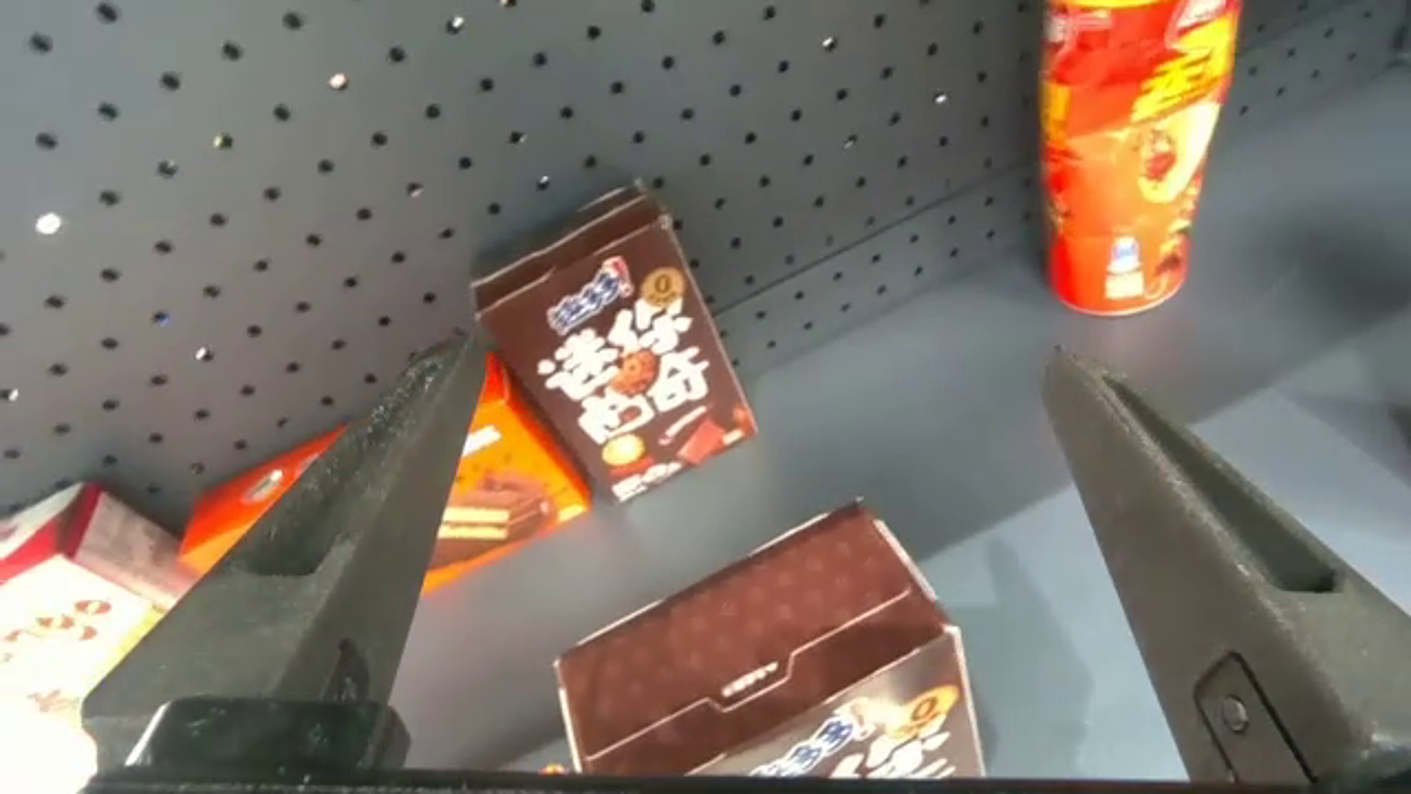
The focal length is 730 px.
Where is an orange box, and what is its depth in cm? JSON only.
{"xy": [516, 488], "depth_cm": 37.8}
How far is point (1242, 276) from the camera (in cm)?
39.8
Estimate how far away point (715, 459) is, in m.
0.411
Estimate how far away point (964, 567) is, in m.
0.326
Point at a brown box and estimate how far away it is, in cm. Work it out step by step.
Location: (596, 316)
Opposite edges: (532, 395), (702, 302)
Span in pixels = √((702 − 532)² + (395 − 302)²) = 194 px
Physical span ≈ 9.2 cm
Distance = focal length × physical span ÷ span in pixels = 730 × 9.2 ÷ 194 = 34.6 cm
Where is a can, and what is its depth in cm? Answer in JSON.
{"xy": [1138, 54], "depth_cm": 29.2}
